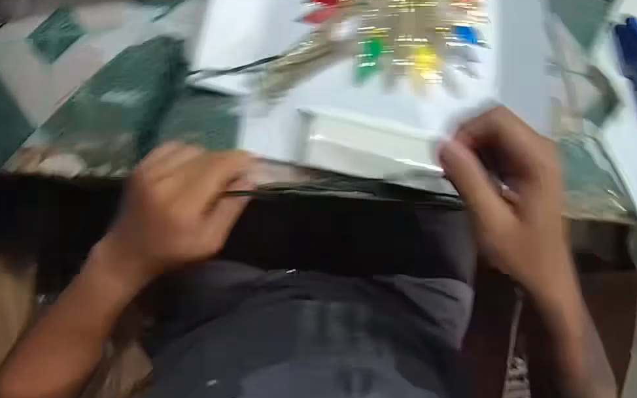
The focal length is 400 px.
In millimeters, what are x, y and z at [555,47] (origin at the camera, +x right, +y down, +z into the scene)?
(266, -161, 363)

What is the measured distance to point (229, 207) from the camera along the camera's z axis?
31.8cm

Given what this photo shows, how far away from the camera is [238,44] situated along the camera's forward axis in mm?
346

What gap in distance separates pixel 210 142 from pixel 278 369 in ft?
0.673

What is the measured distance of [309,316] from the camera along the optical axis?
0.386 meters

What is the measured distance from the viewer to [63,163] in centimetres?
34.9

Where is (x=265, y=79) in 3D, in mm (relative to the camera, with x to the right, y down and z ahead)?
(-46, -108, 350)

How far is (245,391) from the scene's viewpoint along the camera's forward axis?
273 millimetres

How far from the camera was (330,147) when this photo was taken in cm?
33.3

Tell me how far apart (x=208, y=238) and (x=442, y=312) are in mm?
333

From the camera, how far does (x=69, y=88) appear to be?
351 mm

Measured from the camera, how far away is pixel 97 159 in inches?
13.79

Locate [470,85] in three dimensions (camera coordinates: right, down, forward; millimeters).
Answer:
(146, -105, 350)

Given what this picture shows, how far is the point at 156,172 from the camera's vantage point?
11.41 inches
